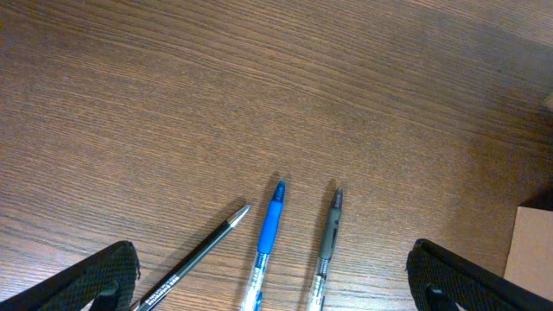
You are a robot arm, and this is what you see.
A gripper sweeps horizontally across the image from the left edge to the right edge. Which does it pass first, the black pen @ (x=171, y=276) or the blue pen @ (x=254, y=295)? The black pen.
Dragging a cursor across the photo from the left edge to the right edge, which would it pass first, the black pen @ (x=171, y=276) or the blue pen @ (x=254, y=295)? The black pen.
